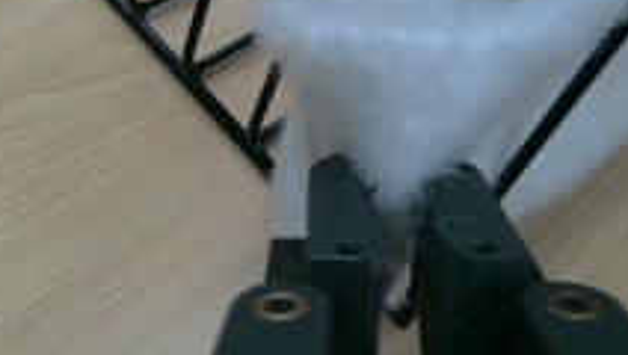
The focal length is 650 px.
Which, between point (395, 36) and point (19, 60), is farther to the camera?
point (19, 60)

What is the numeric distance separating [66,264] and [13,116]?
0.172ft

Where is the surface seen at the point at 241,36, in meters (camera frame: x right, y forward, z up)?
(-0.022, 0.199, 0.044)

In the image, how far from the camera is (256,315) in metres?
0.068

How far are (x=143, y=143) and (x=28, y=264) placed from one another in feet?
0.147

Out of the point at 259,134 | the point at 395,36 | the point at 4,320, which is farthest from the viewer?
the point at 259,134

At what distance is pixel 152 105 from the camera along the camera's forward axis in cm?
19.2

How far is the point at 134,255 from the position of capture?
169 mm

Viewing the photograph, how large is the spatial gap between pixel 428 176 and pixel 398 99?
0.012 m

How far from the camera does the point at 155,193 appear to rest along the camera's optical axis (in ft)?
0.583

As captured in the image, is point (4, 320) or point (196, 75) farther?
point (196, 75)

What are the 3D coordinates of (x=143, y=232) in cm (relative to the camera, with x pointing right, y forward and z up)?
(-4.5, 17.2, -1.5)

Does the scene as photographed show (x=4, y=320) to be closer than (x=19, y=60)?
Yes

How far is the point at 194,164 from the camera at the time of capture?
0.182m

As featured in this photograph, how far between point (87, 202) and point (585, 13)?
136mm

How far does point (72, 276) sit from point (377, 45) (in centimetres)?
11.4

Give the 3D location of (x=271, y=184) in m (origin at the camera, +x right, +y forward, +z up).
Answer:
(-0.012, 0.179, -0.002)

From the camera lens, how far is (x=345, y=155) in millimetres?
98

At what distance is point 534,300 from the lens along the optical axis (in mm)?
67

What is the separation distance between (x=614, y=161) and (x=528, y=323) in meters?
0.135

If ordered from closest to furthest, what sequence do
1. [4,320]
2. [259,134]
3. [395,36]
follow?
[395,36] → [4,320] → [259,134]

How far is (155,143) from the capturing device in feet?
0.608

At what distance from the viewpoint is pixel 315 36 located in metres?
0.089
